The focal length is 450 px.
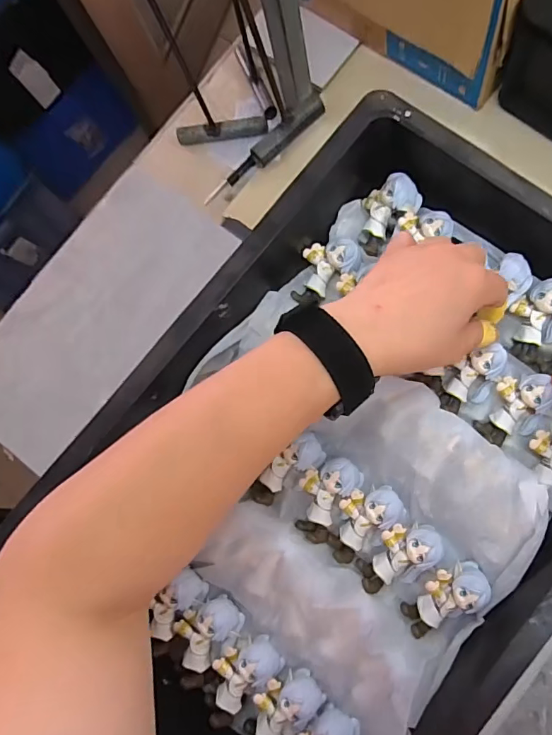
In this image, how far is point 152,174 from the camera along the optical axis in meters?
0.719

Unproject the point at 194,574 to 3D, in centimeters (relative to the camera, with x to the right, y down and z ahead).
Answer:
(-5.7, 15.6, 32.4)

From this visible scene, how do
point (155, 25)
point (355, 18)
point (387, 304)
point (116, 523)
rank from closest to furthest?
1. point (116, 523)
2. point (387, 304)
3. point (355, 18)
4. point (155, 25)

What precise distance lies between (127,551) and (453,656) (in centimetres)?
22.4

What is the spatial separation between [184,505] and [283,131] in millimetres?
549

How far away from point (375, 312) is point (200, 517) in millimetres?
142

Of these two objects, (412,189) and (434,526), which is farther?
(412,189)

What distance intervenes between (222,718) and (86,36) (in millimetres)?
1652

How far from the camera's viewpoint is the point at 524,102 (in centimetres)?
58.7

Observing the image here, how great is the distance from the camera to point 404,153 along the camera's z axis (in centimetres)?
35.9

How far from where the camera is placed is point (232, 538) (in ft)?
1.034

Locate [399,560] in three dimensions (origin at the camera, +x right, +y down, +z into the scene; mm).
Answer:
(88, 137, 285)

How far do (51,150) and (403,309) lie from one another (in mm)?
1814

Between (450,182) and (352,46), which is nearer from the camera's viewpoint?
(450,182)

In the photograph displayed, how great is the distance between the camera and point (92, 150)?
186.5 centimetres

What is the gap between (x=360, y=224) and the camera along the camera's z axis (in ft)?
1.222

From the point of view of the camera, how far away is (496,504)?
275 mm

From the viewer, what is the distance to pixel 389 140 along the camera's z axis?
351 millimetres

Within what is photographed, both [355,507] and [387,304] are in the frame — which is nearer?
[387,304]

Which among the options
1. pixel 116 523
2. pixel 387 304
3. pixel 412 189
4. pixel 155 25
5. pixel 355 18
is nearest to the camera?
pixel 116 523

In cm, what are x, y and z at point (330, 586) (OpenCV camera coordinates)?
(4.0, 15.7, 29.3)

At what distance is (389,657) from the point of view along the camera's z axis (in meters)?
0.262

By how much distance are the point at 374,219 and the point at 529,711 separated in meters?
0.525
